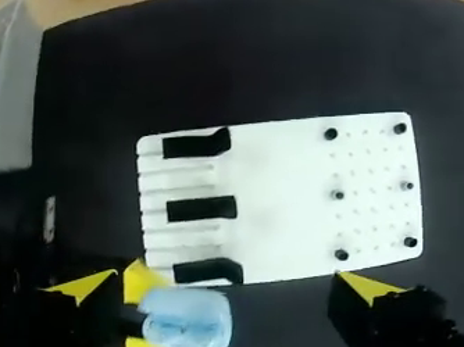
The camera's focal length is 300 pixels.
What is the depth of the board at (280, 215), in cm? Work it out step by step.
Real span: about 16.0 cm
Endpoints: (272, 121), (287, 280)
Apparent span = sqrt((287 - 272)^2 + (280 - 121)^2) = 160 px
Distance = focal length * real span / apparent span = 300 * 16.0 / 160 = 30.0 cm
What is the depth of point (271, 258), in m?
0.280
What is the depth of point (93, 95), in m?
0.316
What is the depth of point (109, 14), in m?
0.326
